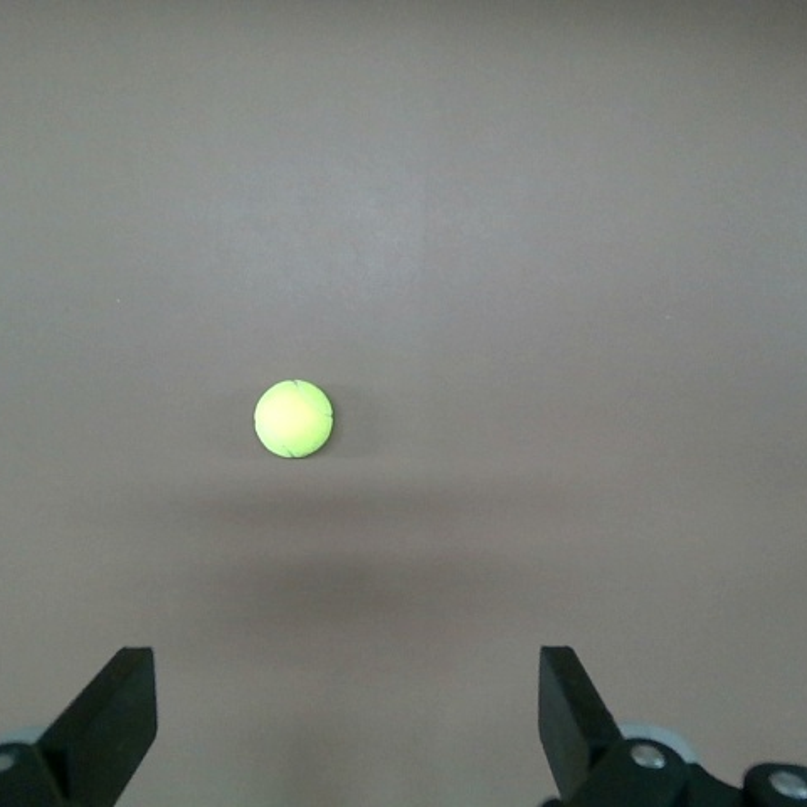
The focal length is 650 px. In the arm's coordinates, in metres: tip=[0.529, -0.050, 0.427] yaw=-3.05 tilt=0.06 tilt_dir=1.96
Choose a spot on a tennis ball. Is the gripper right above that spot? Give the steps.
Tennis ball: pixel (293, 412)
Going straight down, the gripper lands at: (371, 412)
Error right in the image ≈ -0.063 m
Error up in the image ≈ 0.009 m
Image right, in the arm's axes = (cos(yaw), sin(yaw)) = (cos(-3.05), sin(-3.05)) = (-0.996, -0.091)
Image up, in the arm's axes = (-sin(yaw), cos(yaw)) = (0.091, -0.996)
Move = error right × image right + error up × image up = -0.063 × (-0.996, -0.091) + 0.009 × (0.091, -0.996) = (0.064, -0.003) m
Target = tip + move = (0.529, -0.050) + (0.064, -0.003) = (0.593, -0.053) m
Length of the move = √(0.064² + (-0.003)²) = 0.064 m
Lined up (within 0.02 m)? 0.064 ≥ 0.02, so no
